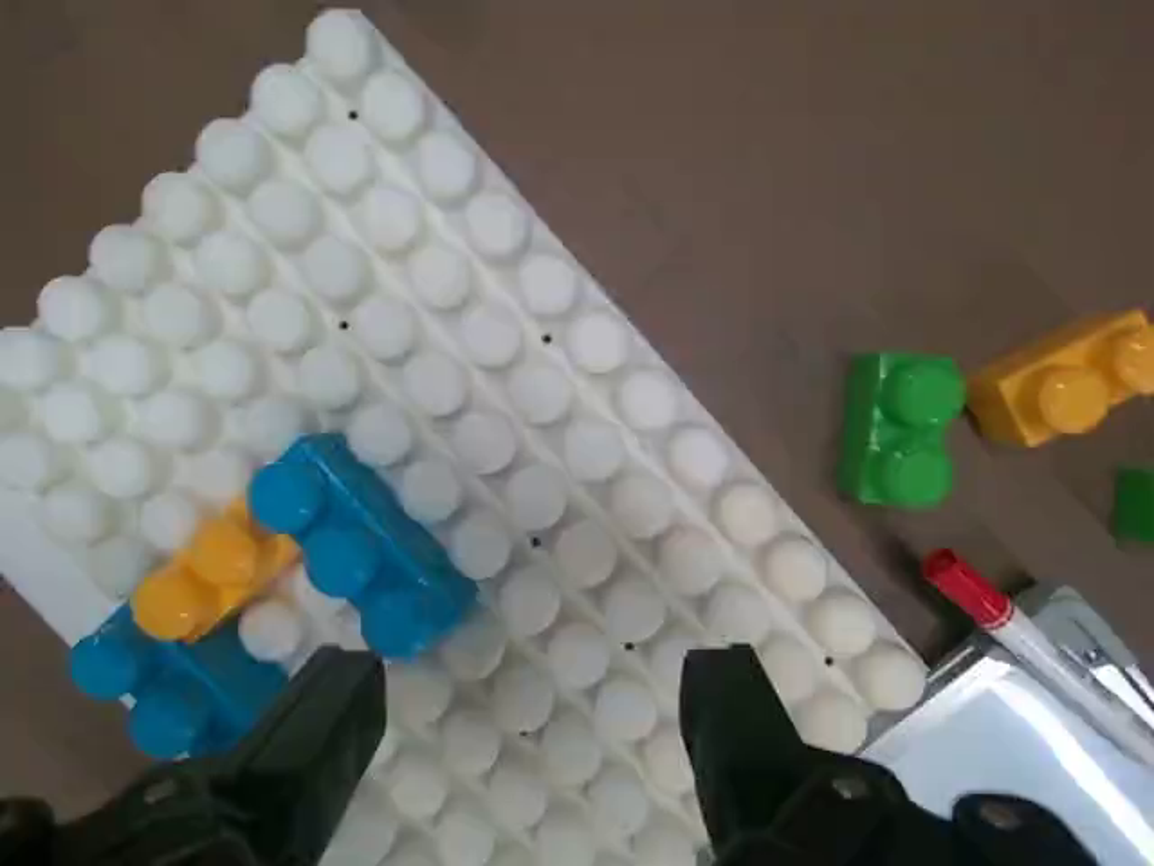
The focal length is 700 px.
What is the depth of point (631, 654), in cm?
30.3
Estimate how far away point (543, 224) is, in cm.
29.3
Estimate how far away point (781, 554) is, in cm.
28.8
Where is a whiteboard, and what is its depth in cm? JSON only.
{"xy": [1012, 747], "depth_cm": 30.4}
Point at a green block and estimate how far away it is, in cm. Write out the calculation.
Location: (895, 426)
Edge pixels: (894, 506), (907, 353)
Span in the image = sqrt((907 - 894)^2 + (506 - 353)^2) = 154 px
Actual span ≈ 6.1 cm
Distance = focal length * actual span / span in the image = 700 * 6.1 / 154 = 27.7 cm
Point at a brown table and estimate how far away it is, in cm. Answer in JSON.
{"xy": [756, 165], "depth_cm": 31.1}
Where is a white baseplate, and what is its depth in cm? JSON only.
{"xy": [525, 361], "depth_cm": 29.3}
